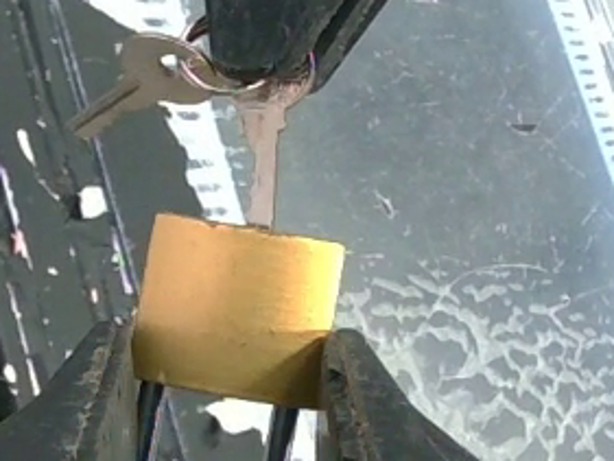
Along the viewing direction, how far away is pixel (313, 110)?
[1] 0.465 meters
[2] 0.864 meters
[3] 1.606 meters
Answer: 1
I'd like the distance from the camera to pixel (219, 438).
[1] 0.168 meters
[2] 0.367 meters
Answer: 2
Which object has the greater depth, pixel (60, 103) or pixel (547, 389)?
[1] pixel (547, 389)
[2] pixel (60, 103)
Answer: 1
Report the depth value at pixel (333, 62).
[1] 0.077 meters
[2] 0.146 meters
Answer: 2
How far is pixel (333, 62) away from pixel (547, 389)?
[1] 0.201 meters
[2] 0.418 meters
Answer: 2
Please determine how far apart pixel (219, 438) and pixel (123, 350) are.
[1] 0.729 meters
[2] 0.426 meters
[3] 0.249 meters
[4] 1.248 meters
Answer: 3
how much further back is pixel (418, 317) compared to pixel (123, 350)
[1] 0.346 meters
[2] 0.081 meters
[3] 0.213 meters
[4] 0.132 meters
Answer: 1
